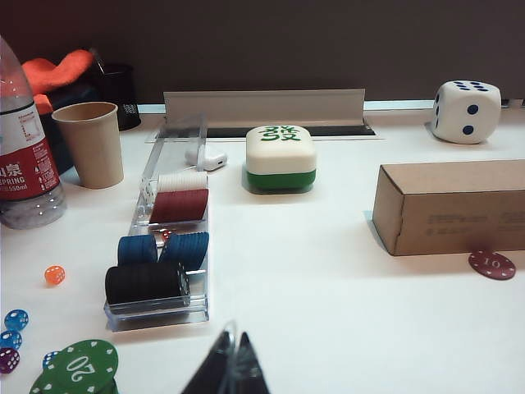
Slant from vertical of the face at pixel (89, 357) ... 89 degrees
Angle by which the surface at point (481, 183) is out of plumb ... 89 degrees
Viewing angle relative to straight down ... 60 degrees
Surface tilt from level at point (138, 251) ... 29 degrees
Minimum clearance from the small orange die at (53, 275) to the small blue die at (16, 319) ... 3.9 cm
